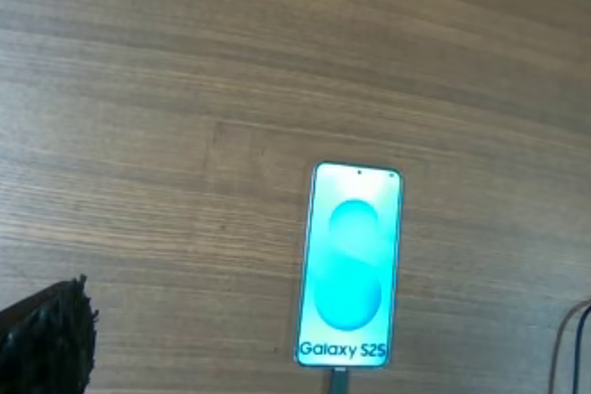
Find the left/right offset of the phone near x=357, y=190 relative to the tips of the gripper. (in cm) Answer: left by 1.4
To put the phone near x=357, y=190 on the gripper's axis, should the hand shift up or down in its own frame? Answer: down
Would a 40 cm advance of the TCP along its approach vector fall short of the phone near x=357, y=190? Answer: No
